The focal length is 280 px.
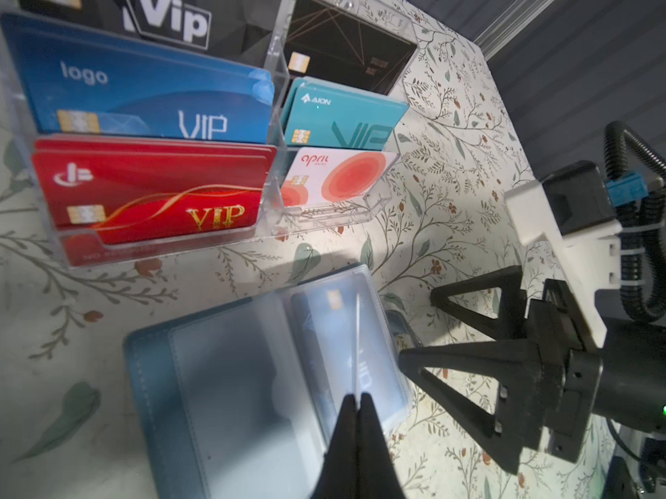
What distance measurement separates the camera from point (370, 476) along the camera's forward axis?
61 mm

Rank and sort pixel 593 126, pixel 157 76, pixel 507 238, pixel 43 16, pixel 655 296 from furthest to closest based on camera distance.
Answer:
pixel 593 126 → pixel 507 238 → pixel 655 296 → pixel 157 76 → pixel 43 16

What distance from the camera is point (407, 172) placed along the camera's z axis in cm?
30.5

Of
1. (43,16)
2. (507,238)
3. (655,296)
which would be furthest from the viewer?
(507,238)

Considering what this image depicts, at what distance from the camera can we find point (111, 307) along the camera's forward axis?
143mm

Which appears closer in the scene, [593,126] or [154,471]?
[154,471]

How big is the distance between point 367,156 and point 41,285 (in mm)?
181

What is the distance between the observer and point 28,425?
0.392 feet

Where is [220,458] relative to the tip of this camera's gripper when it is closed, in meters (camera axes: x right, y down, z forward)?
(-0.053, 0.030, 0.026)

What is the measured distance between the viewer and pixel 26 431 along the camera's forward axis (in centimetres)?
11.9

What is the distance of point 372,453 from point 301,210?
0.548 feet

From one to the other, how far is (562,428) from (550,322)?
0.051 metres

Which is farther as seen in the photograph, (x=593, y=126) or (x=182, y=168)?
(x=593, y=126)

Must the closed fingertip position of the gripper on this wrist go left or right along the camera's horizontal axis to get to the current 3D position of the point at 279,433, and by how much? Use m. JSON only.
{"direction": "left", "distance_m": 0.033}

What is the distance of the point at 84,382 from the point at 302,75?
0.577 feet

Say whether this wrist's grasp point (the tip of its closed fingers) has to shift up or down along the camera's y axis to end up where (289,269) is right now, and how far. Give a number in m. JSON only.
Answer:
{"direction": "up", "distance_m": 0.038}

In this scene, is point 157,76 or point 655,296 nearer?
point 157,76

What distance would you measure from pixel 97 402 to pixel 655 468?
2.377 ft

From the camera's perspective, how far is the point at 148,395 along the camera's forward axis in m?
0.110

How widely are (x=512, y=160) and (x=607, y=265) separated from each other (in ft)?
1.389

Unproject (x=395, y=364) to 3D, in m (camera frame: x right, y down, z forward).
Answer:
(0.042, 0.071, 0.183)

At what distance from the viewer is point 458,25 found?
0.571 metres

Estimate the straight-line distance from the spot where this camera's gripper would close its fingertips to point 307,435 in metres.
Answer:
0.073

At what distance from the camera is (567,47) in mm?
510

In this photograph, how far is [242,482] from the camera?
12.3 cm

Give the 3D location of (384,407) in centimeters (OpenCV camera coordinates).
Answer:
(3.2, 9.1, 17.0)

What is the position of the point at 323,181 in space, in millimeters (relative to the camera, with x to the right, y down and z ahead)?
(-6, -44, 199)
